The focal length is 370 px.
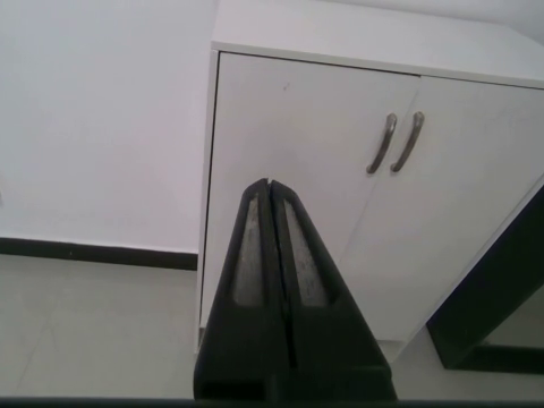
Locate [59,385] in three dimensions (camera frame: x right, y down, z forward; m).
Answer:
(-0.467, 0.401, 0.771)

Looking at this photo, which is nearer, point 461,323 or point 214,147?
point 214,147

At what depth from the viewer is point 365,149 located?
504mm

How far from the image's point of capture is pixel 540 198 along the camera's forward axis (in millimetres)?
751

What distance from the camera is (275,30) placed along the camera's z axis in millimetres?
463

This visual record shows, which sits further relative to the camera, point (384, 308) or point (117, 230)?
point (117, 230)

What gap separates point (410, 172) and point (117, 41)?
21.46 inches

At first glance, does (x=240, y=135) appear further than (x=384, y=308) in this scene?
No

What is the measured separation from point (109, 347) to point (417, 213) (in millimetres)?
741

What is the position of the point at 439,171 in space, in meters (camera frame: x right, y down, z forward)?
(0.234, -0.045, 0.547)

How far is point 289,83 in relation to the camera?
434 mm

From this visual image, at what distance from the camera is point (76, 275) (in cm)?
96.3

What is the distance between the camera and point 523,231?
78.0 cm

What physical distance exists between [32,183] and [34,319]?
336 millimetres

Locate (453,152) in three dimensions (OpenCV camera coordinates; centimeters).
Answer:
(24.5, -7.0, 52.7)

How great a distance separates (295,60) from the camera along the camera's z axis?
41.8 centimetres

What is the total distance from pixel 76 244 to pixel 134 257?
0.157m

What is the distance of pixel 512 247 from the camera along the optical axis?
2.625 feet

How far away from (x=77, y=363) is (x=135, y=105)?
0.595 m

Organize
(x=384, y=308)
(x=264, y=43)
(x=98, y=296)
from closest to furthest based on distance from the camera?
(x=264, y=43), (x=384, y=308), (x=98, y=296)

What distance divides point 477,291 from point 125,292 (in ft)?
2.820

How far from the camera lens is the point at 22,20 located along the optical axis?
0.614 m

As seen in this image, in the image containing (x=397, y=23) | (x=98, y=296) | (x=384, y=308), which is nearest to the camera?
(x=397, y=23)
